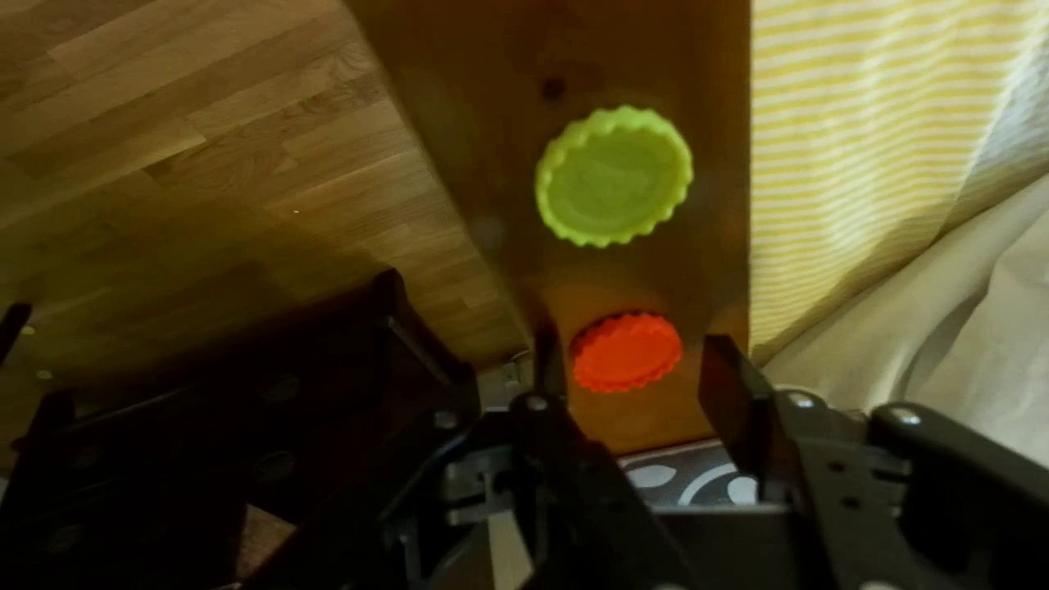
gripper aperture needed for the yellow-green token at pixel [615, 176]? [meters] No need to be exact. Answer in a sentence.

To fit around the yellow-green token at pixel [615, 176], the fingers should spread 0.03 meters.

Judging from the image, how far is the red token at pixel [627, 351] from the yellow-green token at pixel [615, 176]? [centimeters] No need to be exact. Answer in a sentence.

The segment joining the red token at pixel [627, 351] and the yellow-green token at pixel [615, 176] has a length of 6 centimeters.

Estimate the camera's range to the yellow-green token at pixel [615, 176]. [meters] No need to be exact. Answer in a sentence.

From the lens, the yellow-green token at pixel [615, 176] is about 0.12 meters away.

